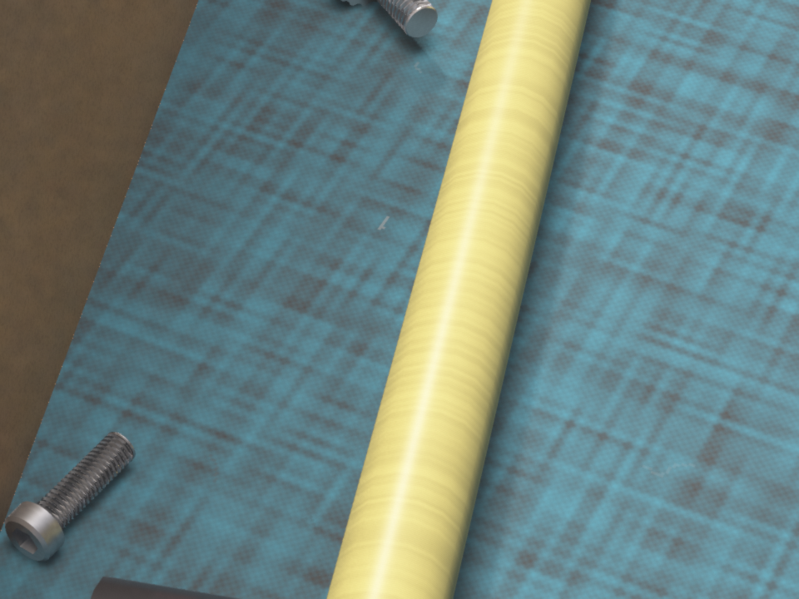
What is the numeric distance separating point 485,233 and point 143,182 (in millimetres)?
96

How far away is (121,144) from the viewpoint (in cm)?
56.2

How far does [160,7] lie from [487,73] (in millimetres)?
84

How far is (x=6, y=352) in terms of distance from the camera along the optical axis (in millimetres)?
488

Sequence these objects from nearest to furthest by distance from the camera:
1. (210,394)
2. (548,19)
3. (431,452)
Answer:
1. (431,452)
2. (210,394)
3. (548,19)

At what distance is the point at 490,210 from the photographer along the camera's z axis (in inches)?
21.02

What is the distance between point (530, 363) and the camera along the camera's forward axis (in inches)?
21.09

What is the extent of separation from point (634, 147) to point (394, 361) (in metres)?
0.110

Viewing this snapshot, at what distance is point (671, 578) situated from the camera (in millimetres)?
493

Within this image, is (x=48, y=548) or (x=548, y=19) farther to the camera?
(x=548, y=19)

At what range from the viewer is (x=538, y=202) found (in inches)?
21.55

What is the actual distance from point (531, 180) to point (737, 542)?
101 millimetres

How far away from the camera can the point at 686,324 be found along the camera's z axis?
21.43 inches

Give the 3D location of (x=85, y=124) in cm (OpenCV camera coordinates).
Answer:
(-7.1, -3.9, 52.7)

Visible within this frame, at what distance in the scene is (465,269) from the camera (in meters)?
0.521

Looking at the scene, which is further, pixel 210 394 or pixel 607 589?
pixel 210 394

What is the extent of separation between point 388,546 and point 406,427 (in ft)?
0.104

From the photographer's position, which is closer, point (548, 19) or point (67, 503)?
point (67, 503)

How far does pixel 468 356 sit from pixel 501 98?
8.3cm

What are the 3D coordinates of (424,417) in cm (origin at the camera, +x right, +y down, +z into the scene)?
(0.5, 2.5, 49.1)

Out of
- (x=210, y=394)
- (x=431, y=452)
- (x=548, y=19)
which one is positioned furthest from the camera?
(x=548, y=19)

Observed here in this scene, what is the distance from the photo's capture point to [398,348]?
0.513 meters

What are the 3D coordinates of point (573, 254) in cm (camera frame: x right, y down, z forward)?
(4.1, -1.1, 56.0)
